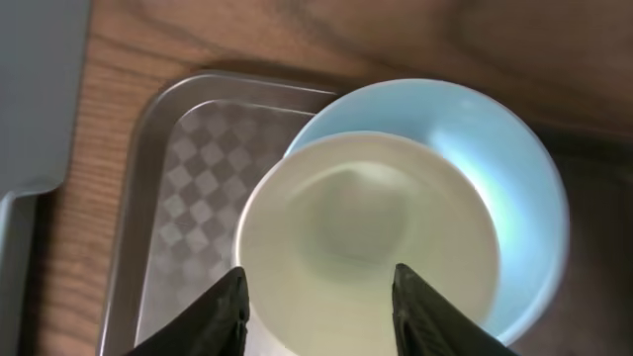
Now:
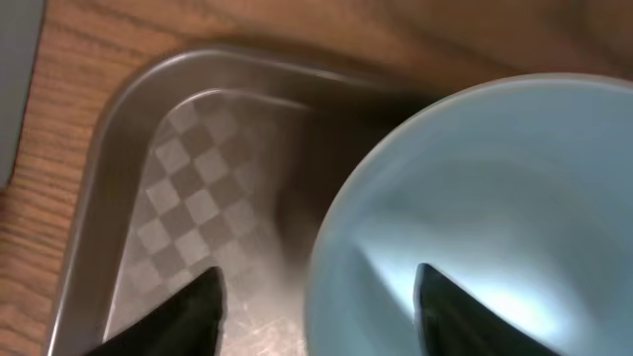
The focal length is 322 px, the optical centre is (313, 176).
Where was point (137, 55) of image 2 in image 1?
[157, 80]
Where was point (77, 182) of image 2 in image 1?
[120, 172]
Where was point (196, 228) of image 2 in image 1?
[203, 198]
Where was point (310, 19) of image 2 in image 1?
[274, 46]
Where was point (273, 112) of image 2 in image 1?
[252, 113]
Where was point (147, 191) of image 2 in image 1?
[169, 174]
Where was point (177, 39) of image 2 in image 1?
[183, 67]
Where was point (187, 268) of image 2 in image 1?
[199, 226]
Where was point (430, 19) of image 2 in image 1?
[357, 40]
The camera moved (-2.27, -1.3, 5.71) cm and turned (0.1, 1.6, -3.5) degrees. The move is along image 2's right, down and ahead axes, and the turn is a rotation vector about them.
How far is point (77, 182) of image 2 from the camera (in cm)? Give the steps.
In image 1: (120, 172)
Lens distortion: small
With the camera's turn undone = (120, 172) rotated by (-0.1, -1.6, 3.5) degrees = (108, 160)
Parallax in x = 108 - 77 = 31 px
Pixels from centre = 108 - 313 = -205 px
Depth = (focal length * move right - pixels from centre * move ahead) / parallax = (322 * (-2.27) - (-205) * 5.71) / 31 = (-730.94 - (-1170.55)) / 31 = 439.61 / 31 = 14.2 cm
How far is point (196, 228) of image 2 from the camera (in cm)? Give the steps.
In image 1: (203, 198)
Lens distortion: small
With the camera's turn undone = (203, 198) rotated by (-0.1, -1.6, 3.5) degrees = (192, 192)
Parallax in y = 192 - 228 = -36 px
Pixels from centre = 192 - 176 = 16 px
Depth = (focal length * move down - pixels from centre * move ahead) / parallax = (322 * (-1.3) - 16 * 5.71) / (-36) = (-418.6 - 91.36) / (-36) = -509.96 / (-36) = 14.2 cm
